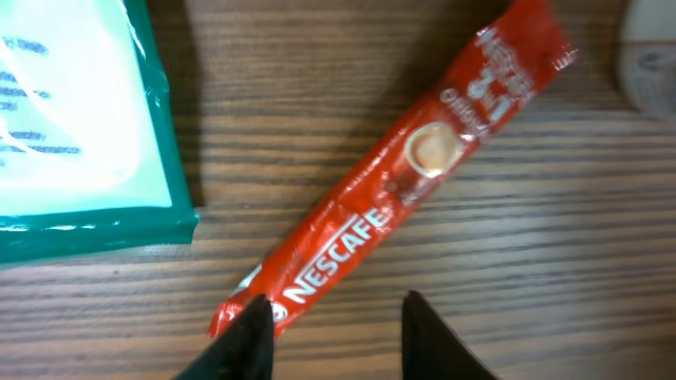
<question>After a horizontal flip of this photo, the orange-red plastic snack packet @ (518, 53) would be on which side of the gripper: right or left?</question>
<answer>left</answer>
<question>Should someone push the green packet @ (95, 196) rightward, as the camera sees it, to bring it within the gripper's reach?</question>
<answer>yes</answer>
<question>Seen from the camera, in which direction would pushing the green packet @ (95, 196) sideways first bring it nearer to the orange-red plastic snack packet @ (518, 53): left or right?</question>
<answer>right</answer>
